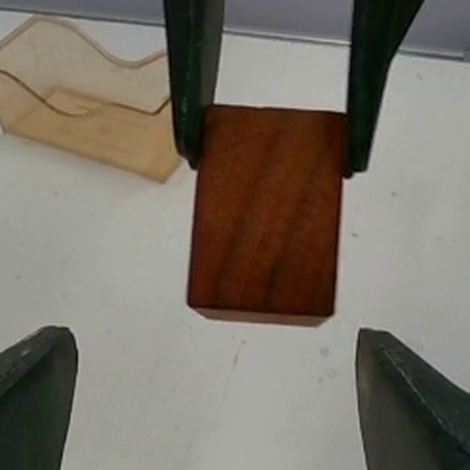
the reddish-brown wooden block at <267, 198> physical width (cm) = 3
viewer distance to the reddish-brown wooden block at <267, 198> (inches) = 6
